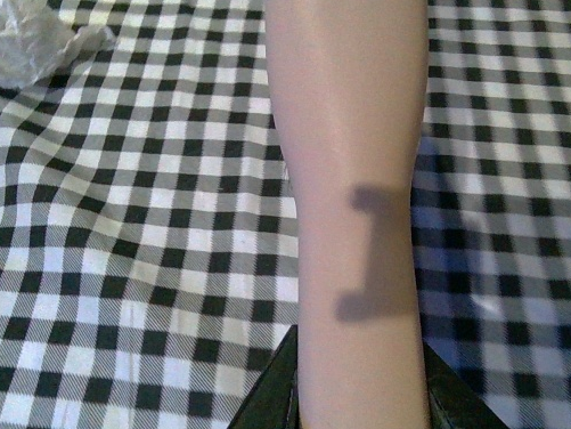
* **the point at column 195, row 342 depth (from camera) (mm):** 178
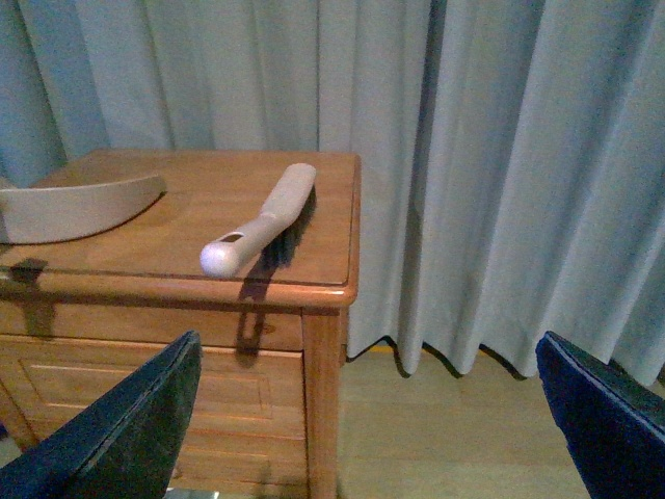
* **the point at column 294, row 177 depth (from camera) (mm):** 465
